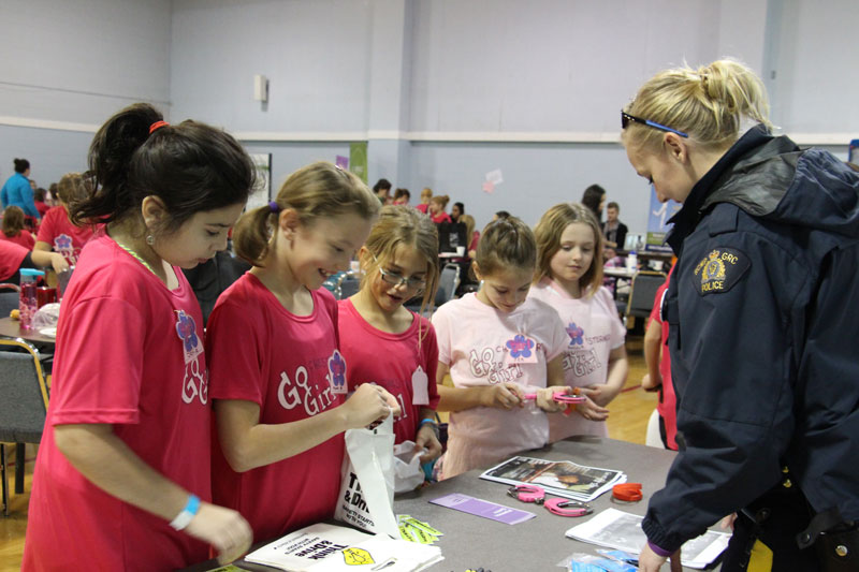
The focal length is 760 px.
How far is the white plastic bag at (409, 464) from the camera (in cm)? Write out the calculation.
Endpoints: (408, 440), (409, 492)
Real size ~ 12.2 cm
Apparent size = sqrt((409 - 408)**2 + (492 - 440)**2) = 52 px
Distance from the camera = focal length * real size / apparent size = 760 * 12.2 / 52 = 178.3 cm
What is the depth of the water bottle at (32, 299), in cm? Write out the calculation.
Endpoints: (31, 268), (30, 330)
Real size ~ 30.1 cm
Apparent size = sqrt((31 - 30)**2 + (330 - 268)**2) = 62 px
Distance from the camera = focal length * real size / apparent size = 760 * 30.1 / 62 = 369.0 cm
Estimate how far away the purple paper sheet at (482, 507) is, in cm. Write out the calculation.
Endpoints: (440, 497), (527, 521)
Real size ~ 20.5 cm
Apparent size = sqrt((527 - 440)**2 + (521 - 497)**2) = 90 px
Distance from the camera = focal length * real size / apparent size = 760 * 20.5 / 90 = 173.1 cm
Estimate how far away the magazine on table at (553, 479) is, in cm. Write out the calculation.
Endpoints: (480, 475), (626, 480)
Real size ~ 38.3 cm
Apparent size = sqrt((626 - 480)**2 + (480 - 475)**2) = 146 px
Distance from the camera = focal length * real size / apparent size = 760 * 38.3 / 146 = 199.4 cm
